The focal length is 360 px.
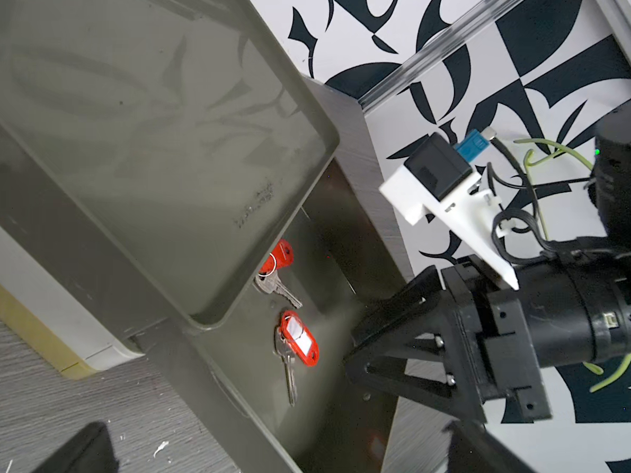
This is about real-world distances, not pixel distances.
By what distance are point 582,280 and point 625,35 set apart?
65.2cm

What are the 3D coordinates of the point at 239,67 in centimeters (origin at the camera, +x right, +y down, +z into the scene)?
(-5.1, -10.4, 23.0)

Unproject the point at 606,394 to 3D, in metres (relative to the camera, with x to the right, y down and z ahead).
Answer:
(0.488, 0.252, 0.661)

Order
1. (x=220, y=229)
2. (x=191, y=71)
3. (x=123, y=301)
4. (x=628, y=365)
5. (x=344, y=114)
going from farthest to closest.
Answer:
(x=344, y=114)
(x=628, y=365)
(x=191, y=71)
(x=220, y=229)
(x=123, y=301)

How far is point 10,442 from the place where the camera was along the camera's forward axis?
0.749ft

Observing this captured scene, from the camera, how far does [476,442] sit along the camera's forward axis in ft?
0.283

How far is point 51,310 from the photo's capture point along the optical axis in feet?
0.624

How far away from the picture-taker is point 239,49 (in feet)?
0.775

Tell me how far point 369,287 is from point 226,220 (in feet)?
0.659

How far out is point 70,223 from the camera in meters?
0.129

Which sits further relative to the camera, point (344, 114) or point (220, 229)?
point (344, 114)

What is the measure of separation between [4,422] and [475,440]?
309mm

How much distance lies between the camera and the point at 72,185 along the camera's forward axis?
12.9 cm

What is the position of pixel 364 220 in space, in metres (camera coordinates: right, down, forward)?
(0.040, -0.013, 0.312)

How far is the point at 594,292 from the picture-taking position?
0.197 m

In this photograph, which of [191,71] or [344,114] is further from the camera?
[344,114]

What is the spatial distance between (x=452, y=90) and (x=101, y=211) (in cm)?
84.7

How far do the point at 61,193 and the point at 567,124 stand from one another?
812 millimetres

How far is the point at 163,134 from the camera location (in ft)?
0.553

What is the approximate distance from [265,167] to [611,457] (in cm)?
78.8

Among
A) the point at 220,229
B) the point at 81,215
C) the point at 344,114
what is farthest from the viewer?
the point at 344,114

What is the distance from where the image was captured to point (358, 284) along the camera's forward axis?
351 mm

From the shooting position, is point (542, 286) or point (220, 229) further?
point (542, 286)
